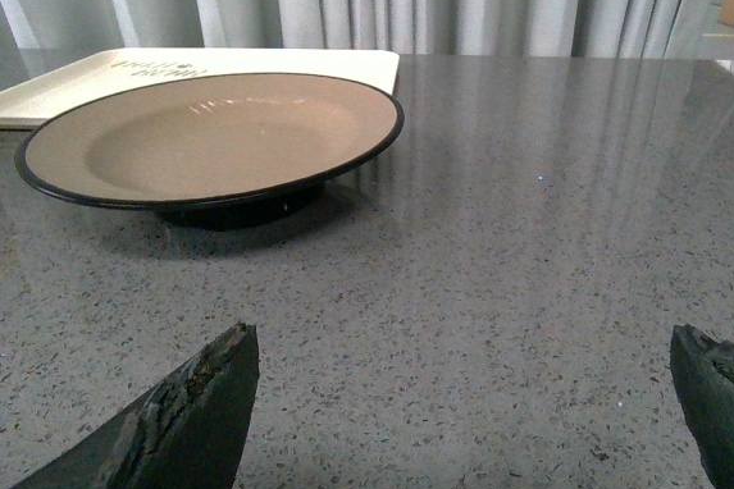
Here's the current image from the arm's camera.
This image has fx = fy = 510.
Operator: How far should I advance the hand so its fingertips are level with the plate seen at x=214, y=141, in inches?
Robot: 11 inches.
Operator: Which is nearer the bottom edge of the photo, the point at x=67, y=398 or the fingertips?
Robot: The point at x=67, y=398.
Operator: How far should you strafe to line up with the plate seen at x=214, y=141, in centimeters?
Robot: 15 centimeters to the left.
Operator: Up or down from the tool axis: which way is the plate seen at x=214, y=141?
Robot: Down.
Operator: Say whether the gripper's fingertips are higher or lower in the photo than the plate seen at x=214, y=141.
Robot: Lower.
